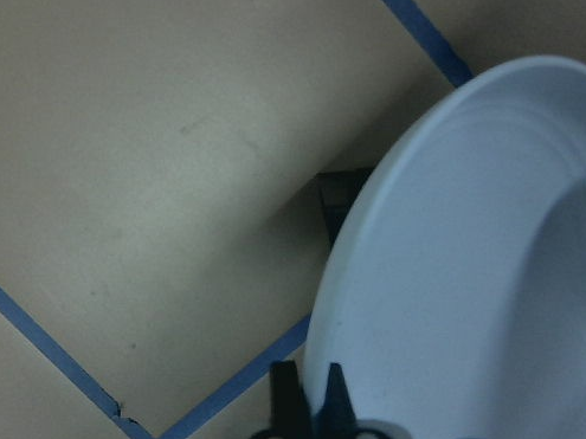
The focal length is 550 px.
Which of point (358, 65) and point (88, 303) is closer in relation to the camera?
point (358, 65)

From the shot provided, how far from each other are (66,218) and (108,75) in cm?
7.0

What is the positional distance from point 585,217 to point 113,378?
231mm

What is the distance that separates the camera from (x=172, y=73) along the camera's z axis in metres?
0.24

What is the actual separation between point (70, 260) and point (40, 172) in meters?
0.04

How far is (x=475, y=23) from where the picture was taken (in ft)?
0.77

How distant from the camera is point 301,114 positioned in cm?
24.4

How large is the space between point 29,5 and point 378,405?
218mm

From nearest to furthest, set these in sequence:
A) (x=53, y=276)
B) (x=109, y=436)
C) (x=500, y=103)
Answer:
(x=500, y=103)
(x=53, y=276)
(x=109, y=436)

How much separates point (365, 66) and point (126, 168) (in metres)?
0.12

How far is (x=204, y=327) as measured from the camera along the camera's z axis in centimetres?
26.8

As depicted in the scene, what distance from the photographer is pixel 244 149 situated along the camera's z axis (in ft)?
0.81

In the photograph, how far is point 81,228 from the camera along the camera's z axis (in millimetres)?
256

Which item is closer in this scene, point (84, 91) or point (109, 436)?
point (84, 91)

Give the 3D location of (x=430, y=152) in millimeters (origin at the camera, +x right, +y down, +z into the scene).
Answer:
(46, -23, 188)

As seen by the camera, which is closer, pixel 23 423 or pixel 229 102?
pixel 229 102

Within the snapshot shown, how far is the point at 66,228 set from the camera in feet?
0.84

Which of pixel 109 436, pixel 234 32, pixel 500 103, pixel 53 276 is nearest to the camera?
pixel 500 103

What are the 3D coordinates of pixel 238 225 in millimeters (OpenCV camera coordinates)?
(-26, 3, 256)

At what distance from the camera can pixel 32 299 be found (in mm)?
265

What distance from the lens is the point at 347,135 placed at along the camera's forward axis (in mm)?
246

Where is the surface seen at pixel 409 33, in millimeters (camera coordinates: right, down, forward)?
(50, -80, 236)

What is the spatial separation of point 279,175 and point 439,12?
9.8cm
